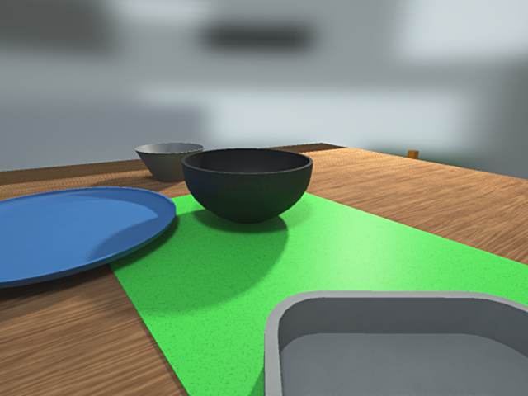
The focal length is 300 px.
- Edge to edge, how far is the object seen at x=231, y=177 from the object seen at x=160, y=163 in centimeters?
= 10
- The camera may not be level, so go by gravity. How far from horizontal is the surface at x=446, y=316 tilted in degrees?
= 90
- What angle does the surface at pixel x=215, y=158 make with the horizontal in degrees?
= 85
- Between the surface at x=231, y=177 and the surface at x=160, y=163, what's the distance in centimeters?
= 26
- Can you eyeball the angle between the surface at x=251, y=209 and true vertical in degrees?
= 32
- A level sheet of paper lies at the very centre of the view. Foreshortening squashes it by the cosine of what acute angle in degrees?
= 71
